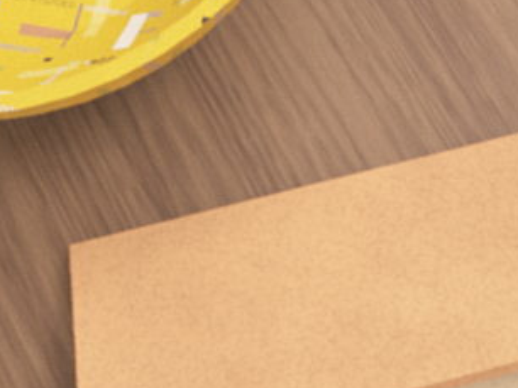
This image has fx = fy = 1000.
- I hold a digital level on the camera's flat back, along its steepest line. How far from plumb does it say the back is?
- 75 degrees
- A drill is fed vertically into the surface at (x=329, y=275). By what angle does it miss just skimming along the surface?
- 64 degrees
